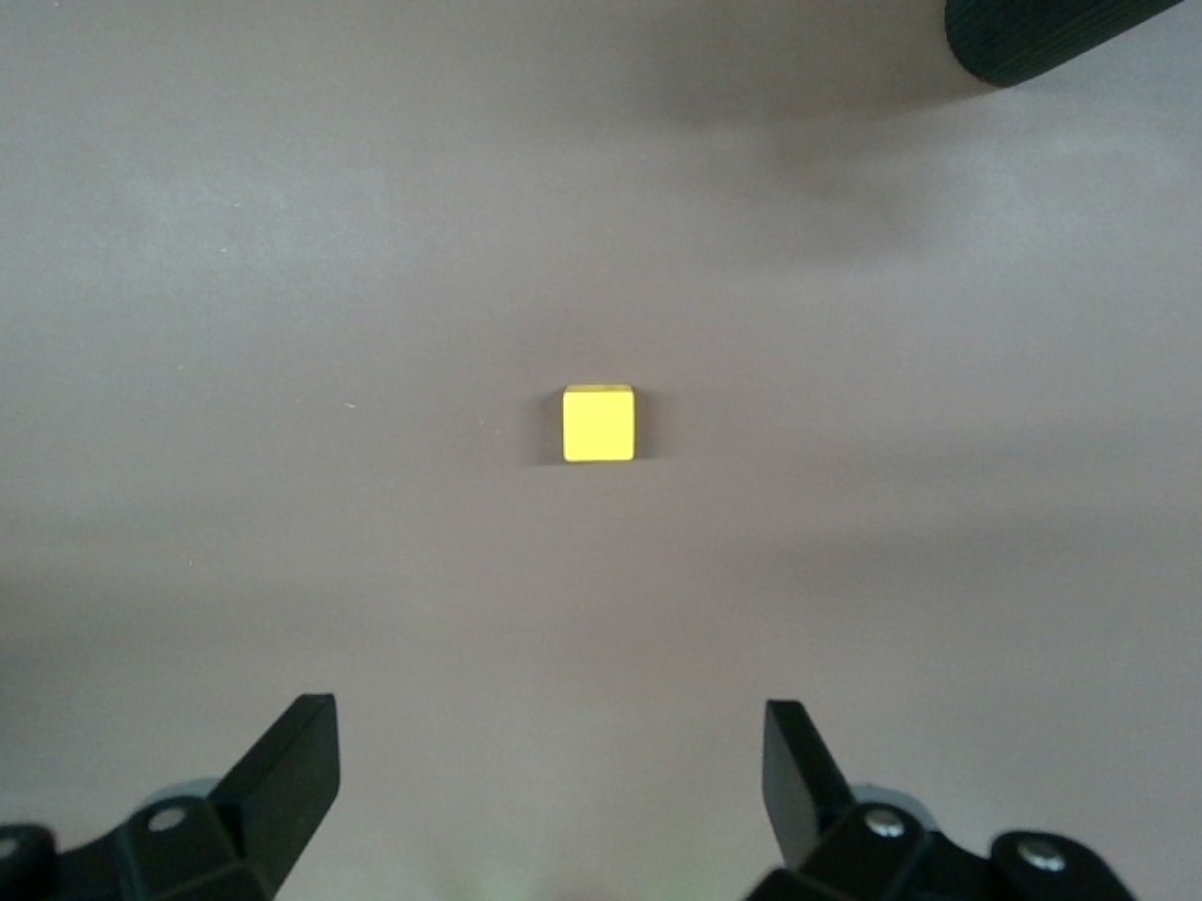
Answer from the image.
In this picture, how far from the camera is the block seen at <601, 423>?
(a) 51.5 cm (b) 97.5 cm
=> a
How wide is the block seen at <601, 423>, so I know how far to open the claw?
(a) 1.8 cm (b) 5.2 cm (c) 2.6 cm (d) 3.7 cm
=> b
